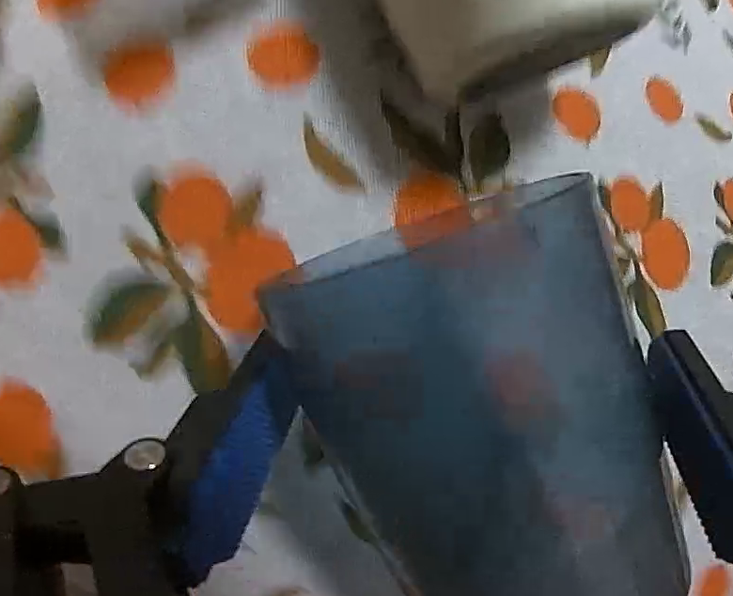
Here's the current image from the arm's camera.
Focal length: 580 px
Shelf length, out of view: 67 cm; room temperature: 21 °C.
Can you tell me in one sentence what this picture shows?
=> A gripper with black and blue fingers is around a see-through blue cup above a white cloth printed with oranges and leaves.
Am I right that the spot at column 383, row 500 is closer to the camera than the spot at column 19, row 314, or not? True or false?
=> true
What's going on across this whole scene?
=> Two black and blue gripper fingers are on either side of a tapered, see-through bluish cup. Beneath it is a white cloth patterned with oranges and green leaves, and part of a pale, off-white object shows at the top edge.
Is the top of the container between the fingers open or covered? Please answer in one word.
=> Open
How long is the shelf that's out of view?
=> 67 cm
